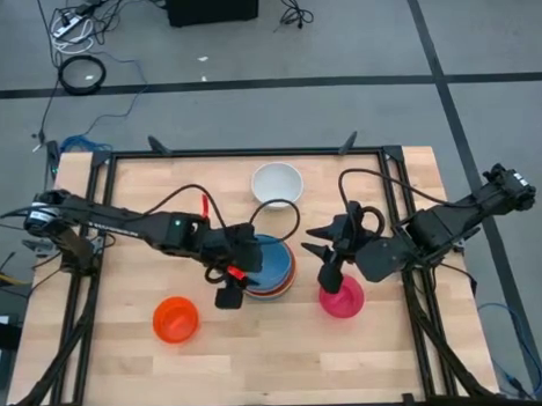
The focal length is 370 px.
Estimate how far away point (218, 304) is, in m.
0.751
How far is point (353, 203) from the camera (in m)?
0.720
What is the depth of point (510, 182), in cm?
64.5
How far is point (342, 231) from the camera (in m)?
0.632
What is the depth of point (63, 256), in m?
0.879
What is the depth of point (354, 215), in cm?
71.0
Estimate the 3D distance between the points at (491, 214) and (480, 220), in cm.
3.0
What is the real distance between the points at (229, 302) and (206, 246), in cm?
13.2
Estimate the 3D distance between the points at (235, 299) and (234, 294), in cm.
0.9
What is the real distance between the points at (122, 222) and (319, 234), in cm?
38.2
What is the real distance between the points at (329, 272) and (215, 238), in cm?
21.1
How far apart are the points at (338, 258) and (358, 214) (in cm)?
9.6
